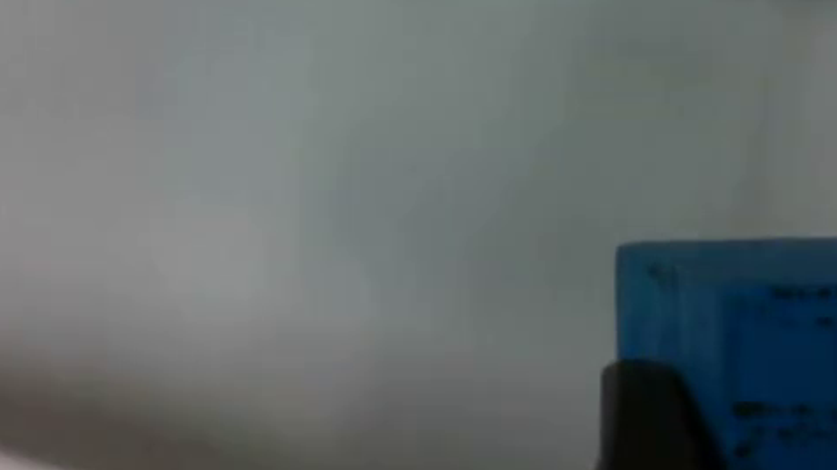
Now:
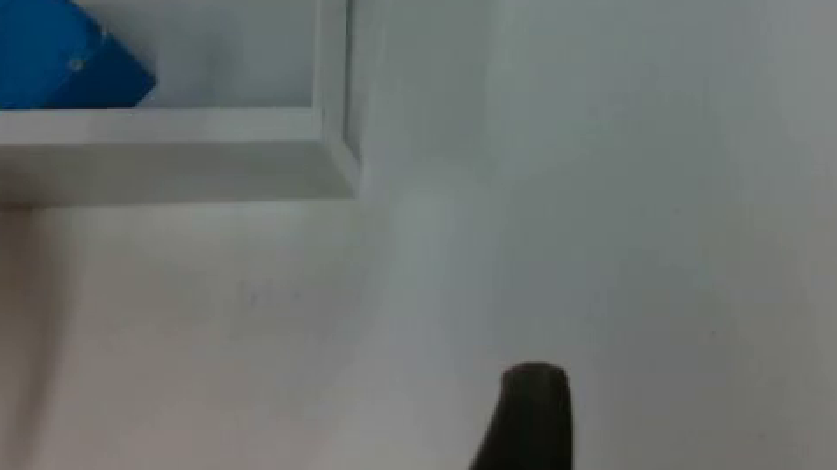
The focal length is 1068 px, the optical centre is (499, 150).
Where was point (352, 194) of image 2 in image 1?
out of view
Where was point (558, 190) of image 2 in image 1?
out of view
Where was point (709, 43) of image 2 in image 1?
out of view
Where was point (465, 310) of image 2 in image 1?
out of view
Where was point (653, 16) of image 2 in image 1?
out of view
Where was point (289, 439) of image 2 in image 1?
out of view
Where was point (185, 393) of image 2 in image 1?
out of view
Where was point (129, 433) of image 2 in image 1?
out of view
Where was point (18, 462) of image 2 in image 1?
out of view
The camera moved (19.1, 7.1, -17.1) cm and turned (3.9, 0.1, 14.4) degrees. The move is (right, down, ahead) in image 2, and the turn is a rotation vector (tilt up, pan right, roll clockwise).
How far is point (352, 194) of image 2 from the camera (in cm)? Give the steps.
In image 1: out of view, so can't triangulate
Estimated depth ≈ 40.9 cm
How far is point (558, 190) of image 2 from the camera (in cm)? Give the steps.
In image 1: out of view, so can't triangulate
Estimated depth ≈ 40.8 cm
